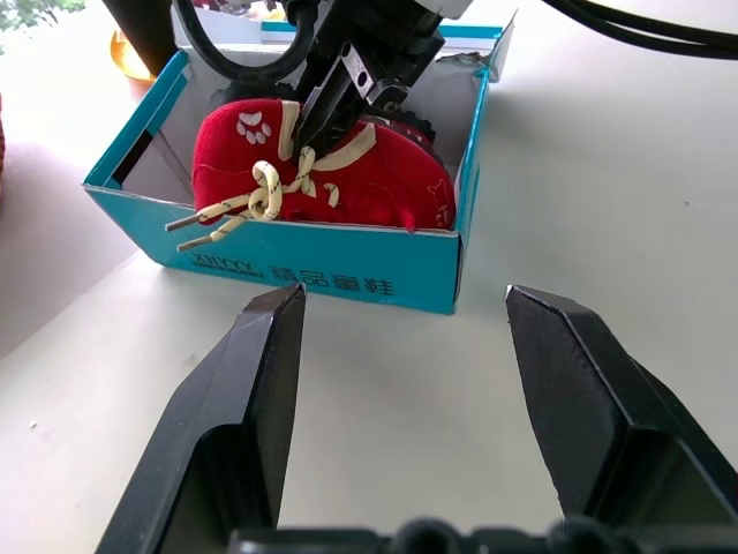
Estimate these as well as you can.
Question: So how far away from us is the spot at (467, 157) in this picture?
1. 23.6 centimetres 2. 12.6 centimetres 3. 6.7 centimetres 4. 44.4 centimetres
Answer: 1

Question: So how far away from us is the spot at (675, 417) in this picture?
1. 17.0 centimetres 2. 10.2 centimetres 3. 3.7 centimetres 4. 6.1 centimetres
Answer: 4

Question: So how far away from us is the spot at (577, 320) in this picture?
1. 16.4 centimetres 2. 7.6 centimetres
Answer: 2

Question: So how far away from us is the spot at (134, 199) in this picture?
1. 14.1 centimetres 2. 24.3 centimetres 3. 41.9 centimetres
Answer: 2

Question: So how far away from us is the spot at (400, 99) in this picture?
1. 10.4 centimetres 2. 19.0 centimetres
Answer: 2

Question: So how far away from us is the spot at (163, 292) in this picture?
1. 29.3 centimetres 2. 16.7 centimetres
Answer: 1

